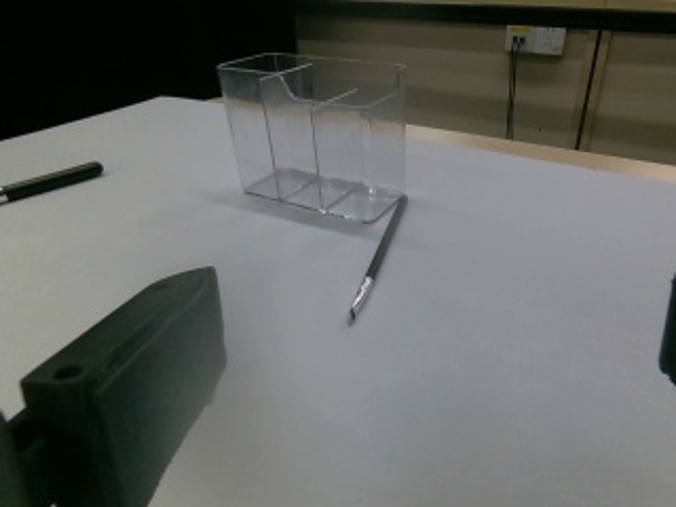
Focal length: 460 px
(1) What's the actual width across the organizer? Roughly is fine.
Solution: Close to 0.13 metres.
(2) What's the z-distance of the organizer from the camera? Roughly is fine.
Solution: Looks like 0.30 metres.
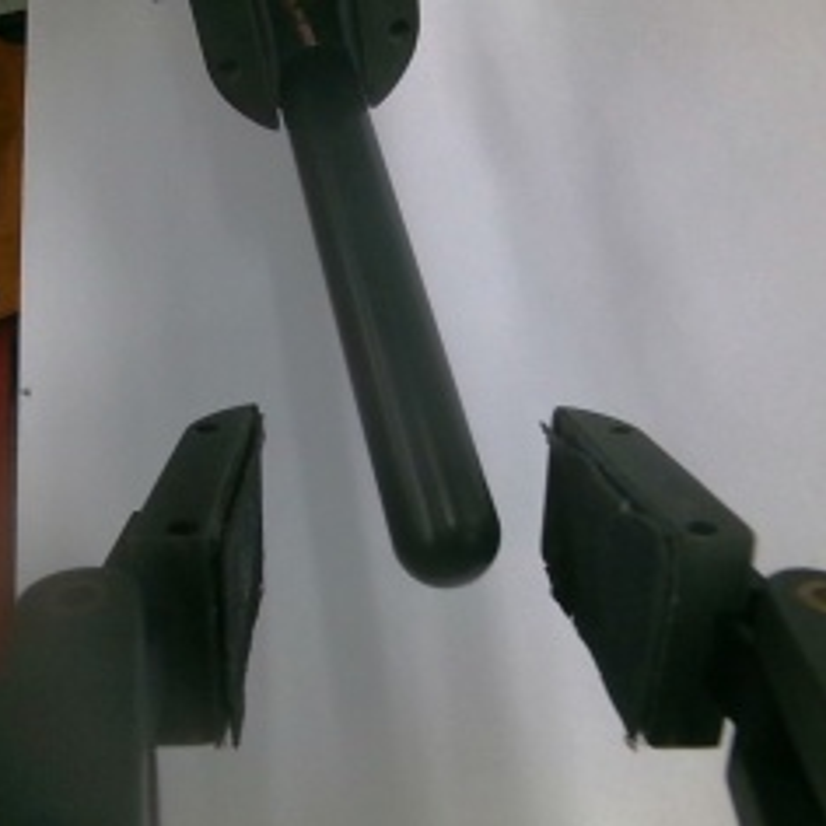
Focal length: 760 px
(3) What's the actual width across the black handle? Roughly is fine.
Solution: Close to 0.01 metres.
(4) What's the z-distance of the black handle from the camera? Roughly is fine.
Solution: Looks like 0.08 metres.
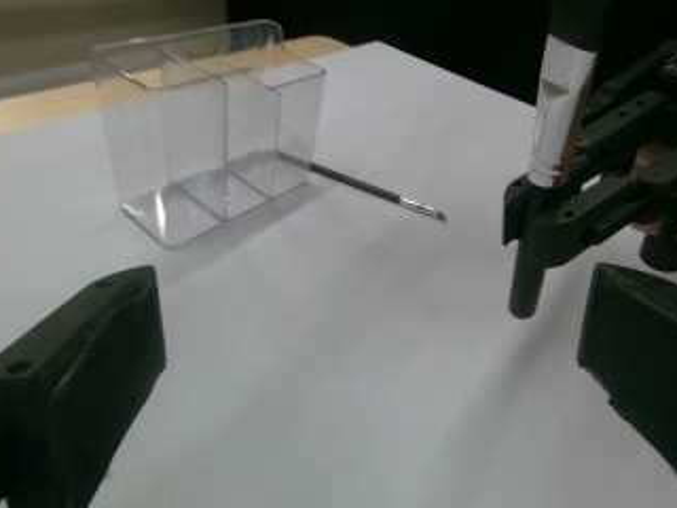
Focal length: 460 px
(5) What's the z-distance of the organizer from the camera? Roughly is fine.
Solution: Looks like 0.23 metres.
